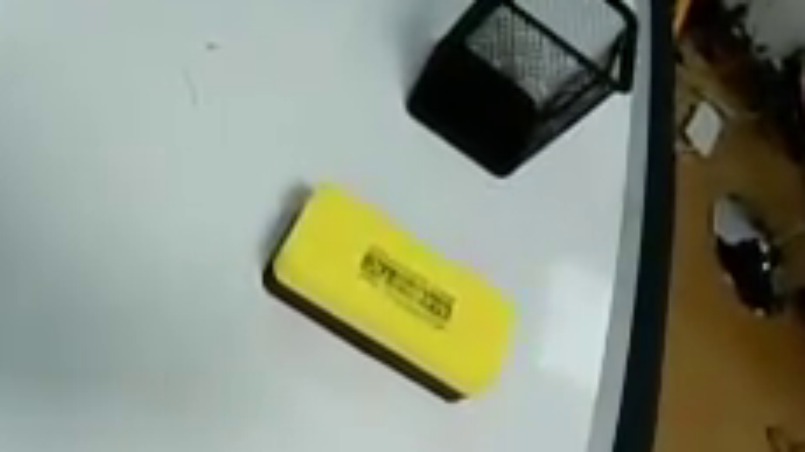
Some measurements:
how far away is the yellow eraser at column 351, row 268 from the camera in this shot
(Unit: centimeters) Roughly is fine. It's about 31cm away.
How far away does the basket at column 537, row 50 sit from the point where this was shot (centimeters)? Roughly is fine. Approximately 32cm.
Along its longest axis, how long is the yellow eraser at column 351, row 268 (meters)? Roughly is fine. It's 0.11m long.
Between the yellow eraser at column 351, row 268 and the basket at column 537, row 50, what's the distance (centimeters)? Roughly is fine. approx 14cm
